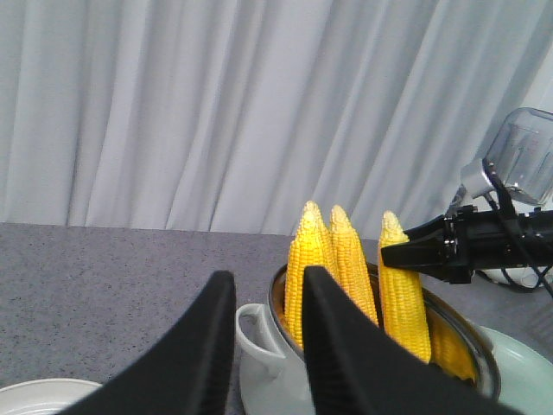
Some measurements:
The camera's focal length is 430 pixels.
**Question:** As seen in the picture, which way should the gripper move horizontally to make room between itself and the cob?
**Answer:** left

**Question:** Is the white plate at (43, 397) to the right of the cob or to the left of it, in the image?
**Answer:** left

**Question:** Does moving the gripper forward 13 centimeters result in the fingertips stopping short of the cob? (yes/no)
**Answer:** yes

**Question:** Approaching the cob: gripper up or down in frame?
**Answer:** down

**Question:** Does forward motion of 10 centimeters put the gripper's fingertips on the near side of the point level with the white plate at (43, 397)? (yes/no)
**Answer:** yes

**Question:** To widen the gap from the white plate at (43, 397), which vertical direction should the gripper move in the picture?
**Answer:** up

